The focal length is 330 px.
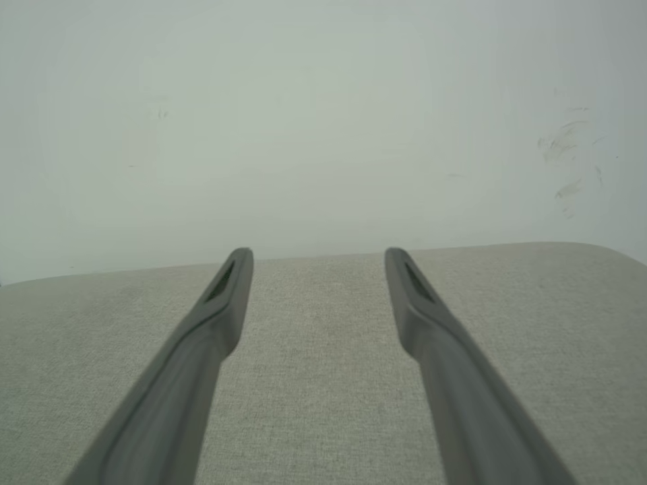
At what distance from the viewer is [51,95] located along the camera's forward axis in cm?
63.9

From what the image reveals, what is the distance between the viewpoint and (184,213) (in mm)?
716

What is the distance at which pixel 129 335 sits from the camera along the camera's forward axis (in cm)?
36.9

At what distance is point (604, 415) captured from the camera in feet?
0.744

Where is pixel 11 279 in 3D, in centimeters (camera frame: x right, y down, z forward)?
(-87.4, 10.5, 86.3)

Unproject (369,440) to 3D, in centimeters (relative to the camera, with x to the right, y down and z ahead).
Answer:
(3.2, 13.9, 23.0)

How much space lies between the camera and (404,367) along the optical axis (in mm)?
283

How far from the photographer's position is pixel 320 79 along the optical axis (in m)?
0.585

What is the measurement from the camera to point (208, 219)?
715 mm

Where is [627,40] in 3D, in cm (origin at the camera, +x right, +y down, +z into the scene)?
(49.6, -32.9, 51.2)

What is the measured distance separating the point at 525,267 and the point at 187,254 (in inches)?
26.22

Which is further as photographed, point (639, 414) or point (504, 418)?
point (639, 414)

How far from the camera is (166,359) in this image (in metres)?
0.069

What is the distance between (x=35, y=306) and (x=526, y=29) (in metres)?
0.893

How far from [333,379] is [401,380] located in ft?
0.183

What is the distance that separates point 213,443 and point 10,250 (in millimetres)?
958

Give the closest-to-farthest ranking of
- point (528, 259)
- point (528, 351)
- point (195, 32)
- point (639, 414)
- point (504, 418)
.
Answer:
point (504, 418) → point (639, 414) → point (528, 351) → point (528, 259) → point (195, 32)

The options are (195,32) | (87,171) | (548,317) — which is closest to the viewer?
(548,317)

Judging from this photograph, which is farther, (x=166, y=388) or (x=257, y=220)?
(x=257, y=220)

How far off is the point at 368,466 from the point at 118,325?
0.333 metres

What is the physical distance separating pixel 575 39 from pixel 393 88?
0.300 metres

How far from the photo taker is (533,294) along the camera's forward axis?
1.186ft

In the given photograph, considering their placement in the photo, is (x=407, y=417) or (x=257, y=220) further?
(x=257, y=220)
